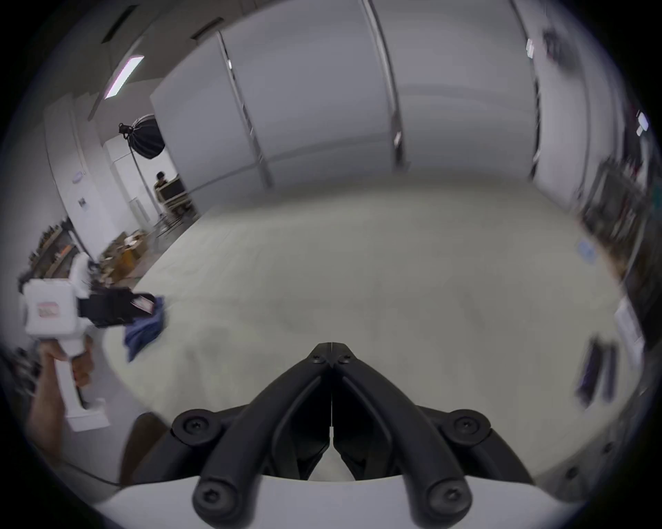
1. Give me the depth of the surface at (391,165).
47.7 inches
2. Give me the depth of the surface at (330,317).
14.1 inches
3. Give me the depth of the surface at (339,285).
16.2 inches
